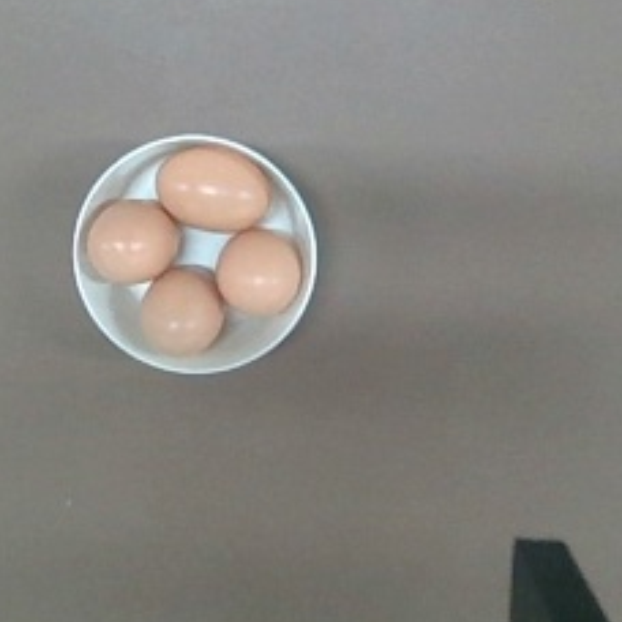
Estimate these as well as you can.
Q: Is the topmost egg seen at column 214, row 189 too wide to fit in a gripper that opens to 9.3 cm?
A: no
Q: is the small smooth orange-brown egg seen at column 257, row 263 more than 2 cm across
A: yes
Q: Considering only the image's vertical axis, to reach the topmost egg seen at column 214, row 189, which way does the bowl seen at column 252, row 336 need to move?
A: up
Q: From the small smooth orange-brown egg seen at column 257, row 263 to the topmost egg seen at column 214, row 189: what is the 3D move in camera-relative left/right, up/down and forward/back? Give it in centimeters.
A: left: 2.1 cm; up: 3.6 cm; back: 0.4 cm
